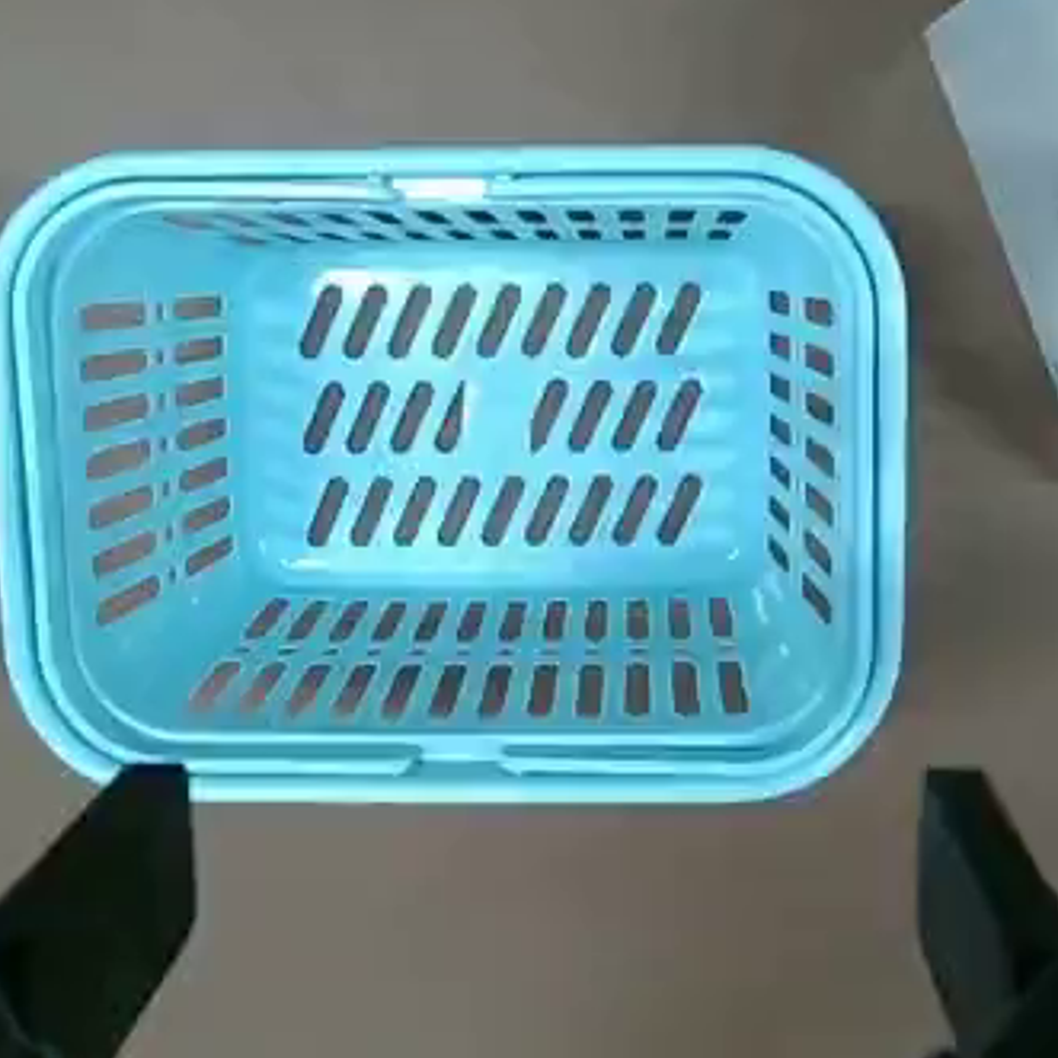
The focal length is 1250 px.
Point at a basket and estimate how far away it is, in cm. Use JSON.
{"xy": [426, 471], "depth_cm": 61.4}
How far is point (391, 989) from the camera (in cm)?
64.6
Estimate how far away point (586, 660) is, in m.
0.524
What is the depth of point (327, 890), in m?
0.640
